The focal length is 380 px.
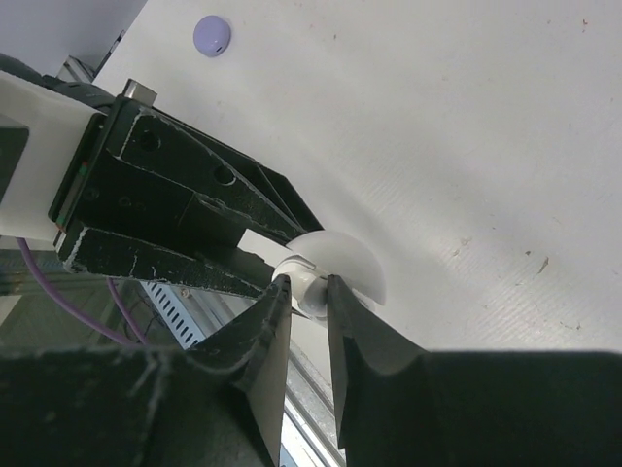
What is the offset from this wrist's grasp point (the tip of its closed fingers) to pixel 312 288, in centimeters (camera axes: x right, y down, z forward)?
(0.1, 0.3, 0.3)

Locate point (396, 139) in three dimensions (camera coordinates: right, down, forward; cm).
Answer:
(8.6, -9.9, 38.7)

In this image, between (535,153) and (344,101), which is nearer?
(535,153)

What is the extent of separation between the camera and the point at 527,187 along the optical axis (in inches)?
13.30

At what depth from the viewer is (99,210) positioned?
15.5 centimetres

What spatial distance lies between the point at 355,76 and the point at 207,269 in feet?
1.043

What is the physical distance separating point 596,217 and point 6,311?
176.6 centimetres

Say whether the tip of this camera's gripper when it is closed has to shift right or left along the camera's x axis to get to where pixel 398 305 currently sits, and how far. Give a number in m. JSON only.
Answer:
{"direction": "right", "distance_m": 0.087}

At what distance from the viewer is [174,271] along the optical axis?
0.549 feet

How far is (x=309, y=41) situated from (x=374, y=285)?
0.372m

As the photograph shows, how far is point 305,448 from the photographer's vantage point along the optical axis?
402 mm

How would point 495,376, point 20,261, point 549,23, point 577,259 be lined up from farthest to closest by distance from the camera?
point 20,261, point 549,23, point 577,259, point 495,376

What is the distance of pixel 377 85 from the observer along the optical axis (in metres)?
0.399

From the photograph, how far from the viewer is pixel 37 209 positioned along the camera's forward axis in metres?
0.151

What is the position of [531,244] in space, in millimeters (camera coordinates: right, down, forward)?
(194, 8, 334)

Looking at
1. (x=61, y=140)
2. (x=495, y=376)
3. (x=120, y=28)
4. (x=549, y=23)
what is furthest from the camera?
(x=120, y=28)

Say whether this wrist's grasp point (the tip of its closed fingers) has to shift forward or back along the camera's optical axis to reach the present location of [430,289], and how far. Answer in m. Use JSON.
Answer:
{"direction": "forward", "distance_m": 0.215}

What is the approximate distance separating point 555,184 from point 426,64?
17.0cm

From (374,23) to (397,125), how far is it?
4.64 inches

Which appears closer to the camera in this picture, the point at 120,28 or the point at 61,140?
the point at 61,140

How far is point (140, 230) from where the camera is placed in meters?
0.172

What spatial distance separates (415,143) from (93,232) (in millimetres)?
314

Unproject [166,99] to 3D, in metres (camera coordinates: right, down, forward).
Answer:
(-0.199, -0.186, 0.513)

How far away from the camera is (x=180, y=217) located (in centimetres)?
18.4

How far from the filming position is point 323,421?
39.8cm

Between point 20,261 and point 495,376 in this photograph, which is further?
point 20,261

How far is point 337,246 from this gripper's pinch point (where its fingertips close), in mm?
18
